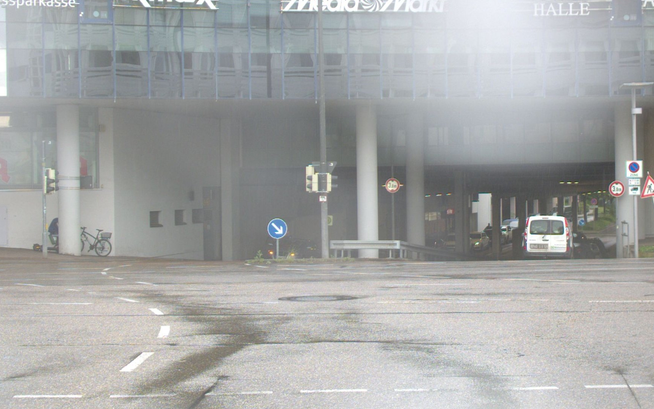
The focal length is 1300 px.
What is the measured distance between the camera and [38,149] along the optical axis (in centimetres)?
4891

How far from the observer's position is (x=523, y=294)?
1995 centimetres

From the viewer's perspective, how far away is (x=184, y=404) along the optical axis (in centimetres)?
923

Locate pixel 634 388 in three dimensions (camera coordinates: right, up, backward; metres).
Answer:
(2.29, -1.37, -9.69)

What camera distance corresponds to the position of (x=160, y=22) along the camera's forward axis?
45153 mm

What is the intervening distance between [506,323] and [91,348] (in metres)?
5.04

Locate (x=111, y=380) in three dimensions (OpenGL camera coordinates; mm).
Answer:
(-1764, -1426, -10633)

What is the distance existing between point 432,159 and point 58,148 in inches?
749

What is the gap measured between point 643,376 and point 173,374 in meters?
3.90

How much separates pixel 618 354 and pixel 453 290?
9107 mm

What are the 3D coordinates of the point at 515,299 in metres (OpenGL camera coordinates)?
(2.77, -1.38, -19.08)

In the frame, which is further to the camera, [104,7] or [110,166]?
[110,166]

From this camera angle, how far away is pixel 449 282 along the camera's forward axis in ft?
77.9

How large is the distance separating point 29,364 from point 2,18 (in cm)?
3379

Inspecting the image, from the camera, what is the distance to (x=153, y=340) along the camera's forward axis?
541 inches

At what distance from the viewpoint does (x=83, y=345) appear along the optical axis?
13082 mm

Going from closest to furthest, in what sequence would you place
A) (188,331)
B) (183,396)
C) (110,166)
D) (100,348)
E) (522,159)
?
(183,396), (100,348), (188,331), (110,166), (522,159)

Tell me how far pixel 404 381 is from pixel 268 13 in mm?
37039

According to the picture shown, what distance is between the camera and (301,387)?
32.8ft

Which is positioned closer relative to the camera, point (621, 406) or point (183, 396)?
point (621, 406)

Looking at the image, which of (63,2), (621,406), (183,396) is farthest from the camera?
(63,2)

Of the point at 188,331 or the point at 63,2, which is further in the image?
the point at 63,2

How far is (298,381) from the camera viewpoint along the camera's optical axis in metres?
10.4
